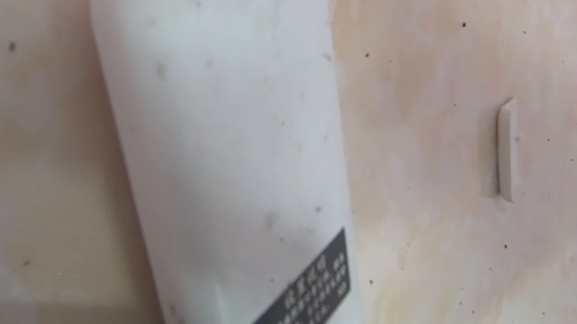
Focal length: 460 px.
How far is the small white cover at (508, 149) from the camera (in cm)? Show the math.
Actual size ≈ 5.1 cm
Edges: (508, 102), (510, 202)
Size in pixels = √((510 − 508)² + (202 − 102)²) = 100 px
Distance from the camera = focal length × actual size / size in pixels = 460 × 5.1 / 100 = 23.5 cm
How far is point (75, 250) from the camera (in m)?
0.083
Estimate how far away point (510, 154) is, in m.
0.247
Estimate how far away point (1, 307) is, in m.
0.075
